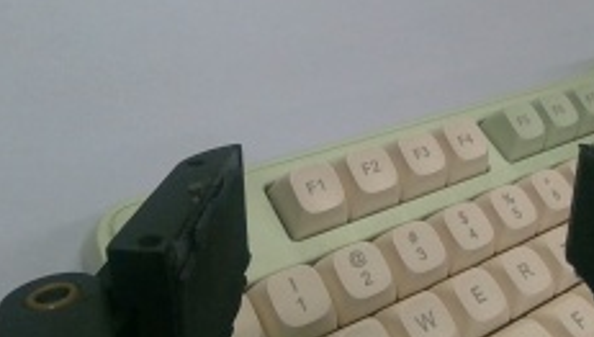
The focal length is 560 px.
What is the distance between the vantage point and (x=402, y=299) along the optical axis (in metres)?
0.147

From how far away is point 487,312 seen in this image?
5.65 inches

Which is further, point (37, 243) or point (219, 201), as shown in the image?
point (37, 243)

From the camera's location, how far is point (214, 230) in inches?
3.47

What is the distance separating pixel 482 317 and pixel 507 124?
0.075m

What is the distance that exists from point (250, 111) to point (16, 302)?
0.513ft

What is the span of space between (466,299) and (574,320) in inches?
1.25

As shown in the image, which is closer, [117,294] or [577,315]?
[117,294]

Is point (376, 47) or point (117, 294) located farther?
point (376, 47)

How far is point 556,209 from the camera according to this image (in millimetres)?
169

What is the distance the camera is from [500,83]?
0.879 feet

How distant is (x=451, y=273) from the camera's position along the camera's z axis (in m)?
0.154

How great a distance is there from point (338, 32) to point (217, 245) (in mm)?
201

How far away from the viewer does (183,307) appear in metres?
0.076

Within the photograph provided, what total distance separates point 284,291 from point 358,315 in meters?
0.021

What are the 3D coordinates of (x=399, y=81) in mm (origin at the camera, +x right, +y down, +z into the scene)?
(48, -40, 255)

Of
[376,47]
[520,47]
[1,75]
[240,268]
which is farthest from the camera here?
[520,47]

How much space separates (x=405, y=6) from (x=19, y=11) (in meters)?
0.183

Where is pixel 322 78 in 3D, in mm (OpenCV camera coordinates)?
(12, -40, 247)

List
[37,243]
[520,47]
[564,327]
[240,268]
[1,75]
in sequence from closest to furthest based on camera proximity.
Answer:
[240,268]
[564,327]
[37,243]
[1,75]
[520,47]

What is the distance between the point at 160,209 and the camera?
0.086m

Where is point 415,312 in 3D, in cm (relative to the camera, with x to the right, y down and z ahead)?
(3.0, 3.7, 14.0)

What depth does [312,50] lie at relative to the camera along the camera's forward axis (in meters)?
0.259
